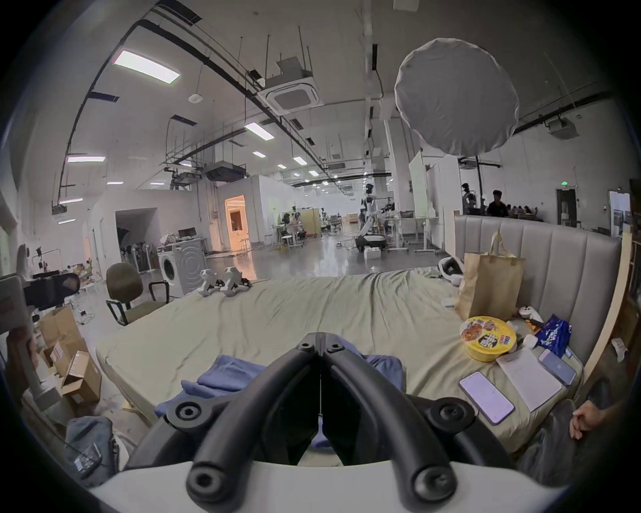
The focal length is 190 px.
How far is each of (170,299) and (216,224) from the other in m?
5.676

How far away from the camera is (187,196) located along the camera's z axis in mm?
6414

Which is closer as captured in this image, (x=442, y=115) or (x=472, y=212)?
(x=442, y=115)

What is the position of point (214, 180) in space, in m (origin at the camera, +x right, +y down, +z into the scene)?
(-4.329, -3.116, 6.580)

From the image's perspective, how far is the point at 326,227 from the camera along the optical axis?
24.465ft

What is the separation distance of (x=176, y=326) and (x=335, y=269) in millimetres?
2841

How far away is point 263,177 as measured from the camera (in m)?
7.165

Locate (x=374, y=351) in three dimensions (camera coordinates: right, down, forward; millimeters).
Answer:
(164, 287, 517)

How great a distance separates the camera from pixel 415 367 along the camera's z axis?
413mm

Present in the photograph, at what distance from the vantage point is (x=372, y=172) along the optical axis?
6.856m

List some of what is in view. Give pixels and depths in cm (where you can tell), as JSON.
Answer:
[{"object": "headboard", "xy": [541, 257]}, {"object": "paper bag", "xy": [489, 288]}, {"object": "shirt", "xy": [229, 374], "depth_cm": 44.2}]

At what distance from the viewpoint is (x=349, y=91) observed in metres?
4.565

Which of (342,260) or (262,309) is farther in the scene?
(342,260)

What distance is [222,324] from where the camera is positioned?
0.752 metres

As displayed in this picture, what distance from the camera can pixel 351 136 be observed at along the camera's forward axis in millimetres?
6877

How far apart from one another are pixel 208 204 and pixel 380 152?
287.95 inches

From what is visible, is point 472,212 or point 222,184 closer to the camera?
point 472,212

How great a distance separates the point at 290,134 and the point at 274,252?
3.833 meters
